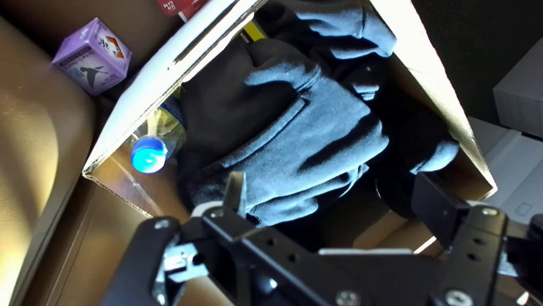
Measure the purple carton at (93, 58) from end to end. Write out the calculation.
True span: about 8.2 cm
Edge pixels: (73, 80), (116, 36)
Apparent span = sqrt((116 - 73)^2 + (80 - 36)^2) = 62 px
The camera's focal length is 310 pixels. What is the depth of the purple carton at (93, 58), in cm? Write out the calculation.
Depth = focal length * true span / apparent span = 310 * 8.2 / 62 = 41.0 cm
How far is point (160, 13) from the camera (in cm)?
44.3
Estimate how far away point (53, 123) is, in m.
0.294
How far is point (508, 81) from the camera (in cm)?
154.8
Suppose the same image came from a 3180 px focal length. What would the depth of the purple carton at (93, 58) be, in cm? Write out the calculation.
Depth = focal length * true span / apparent span = 3180 * 8.2 / 62 = 420.6 cm
